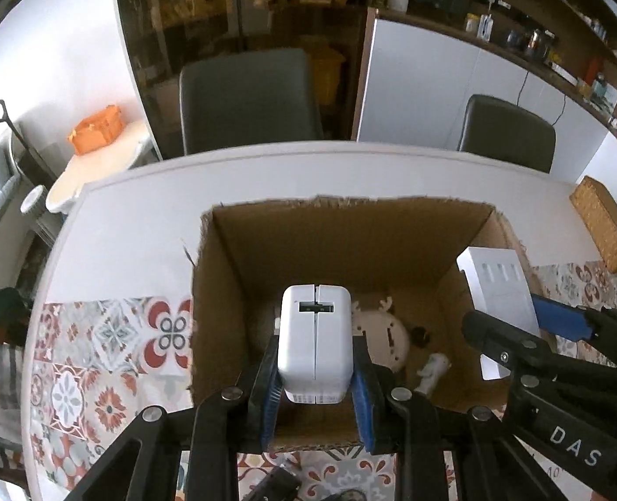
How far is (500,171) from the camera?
487mm

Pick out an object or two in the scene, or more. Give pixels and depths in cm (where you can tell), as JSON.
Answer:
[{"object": "white power adapter", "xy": [315, 341], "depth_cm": 9.6}, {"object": "white table", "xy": [152, 223], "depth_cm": 37.4}, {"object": "patterned tile runner", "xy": [109, 359], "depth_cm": 25.0}, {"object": "woven basket", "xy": [604, 227]}, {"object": "open cardboard box", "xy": [249, 249], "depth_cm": 21.3}]

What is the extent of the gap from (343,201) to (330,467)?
245 mm

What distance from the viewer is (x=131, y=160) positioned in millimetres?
907

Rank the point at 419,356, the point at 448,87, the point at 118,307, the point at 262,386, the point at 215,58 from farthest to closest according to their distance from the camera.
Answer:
1. the point at 448,87
2. the point at 215,58
3. the point at 118,307
4. the point at 419,356
5. the point at 262,386

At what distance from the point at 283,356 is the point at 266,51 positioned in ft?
2.605

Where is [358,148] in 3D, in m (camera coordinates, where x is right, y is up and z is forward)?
(0.094, 0.197, 0.483)

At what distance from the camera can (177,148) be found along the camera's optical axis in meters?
1.066

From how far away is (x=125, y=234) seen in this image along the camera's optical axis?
14.26 inches

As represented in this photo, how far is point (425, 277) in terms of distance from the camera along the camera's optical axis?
284 mm

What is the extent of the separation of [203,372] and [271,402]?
0.208 feet

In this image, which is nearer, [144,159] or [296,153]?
[296,153]

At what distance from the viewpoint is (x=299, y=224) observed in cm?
19.4

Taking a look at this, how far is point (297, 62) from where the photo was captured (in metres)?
0.623

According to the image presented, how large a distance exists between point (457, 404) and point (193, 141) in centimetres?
84.2

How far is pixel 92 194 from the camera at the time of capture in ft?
1.402

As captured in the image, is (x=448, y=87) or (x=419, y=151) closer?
(x=419, y=151)

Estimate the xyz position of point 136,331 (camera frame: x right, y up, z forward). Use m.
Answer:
(-0.216, -0.095, 0.276)
